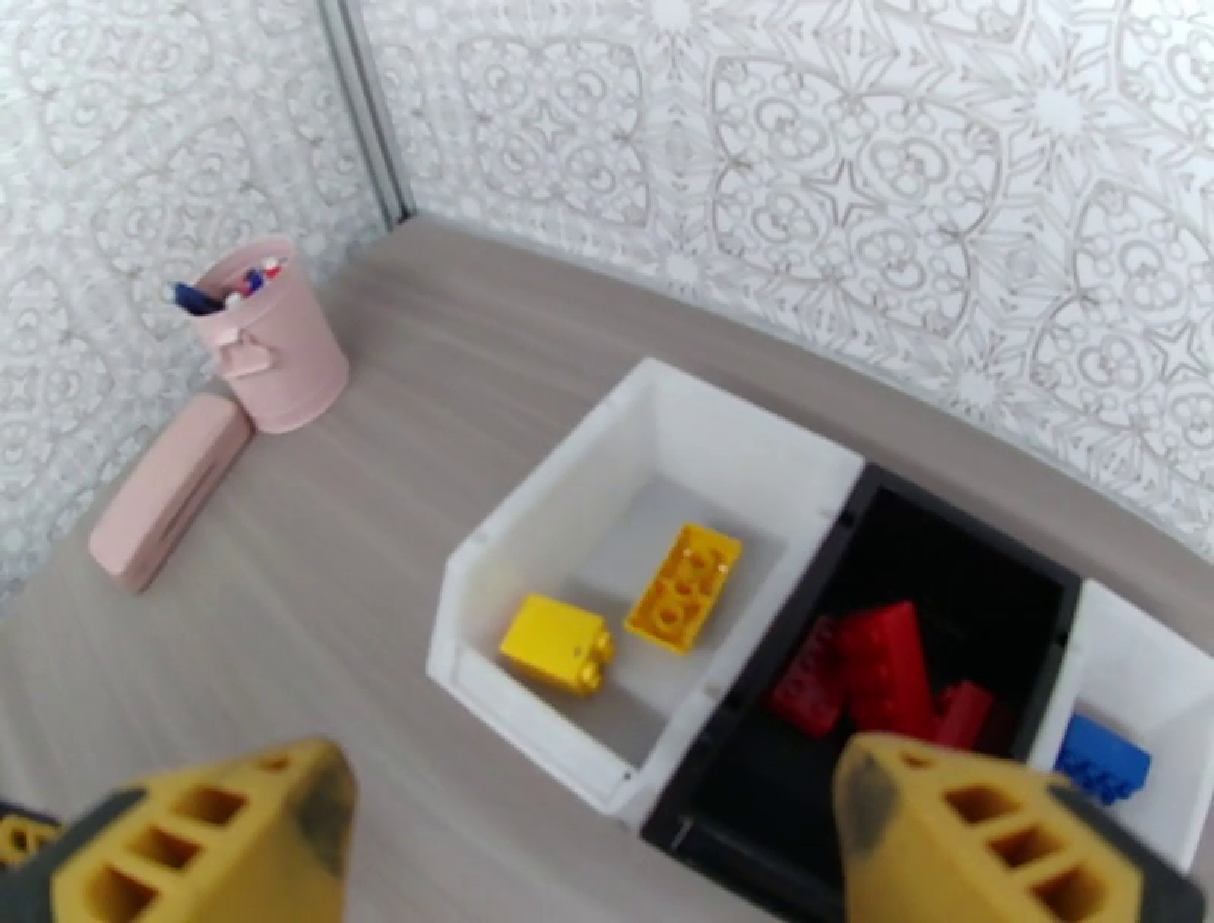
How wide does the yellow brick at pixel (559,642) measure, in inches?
Around 1.8 inches, I'd say.
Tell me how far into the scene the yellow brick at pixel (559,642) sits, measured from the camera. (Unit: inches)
10.9 inches or so.
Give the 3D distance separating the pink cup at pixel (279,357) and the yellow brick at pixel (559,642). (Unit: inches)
Somewhere around 10.7 inches.
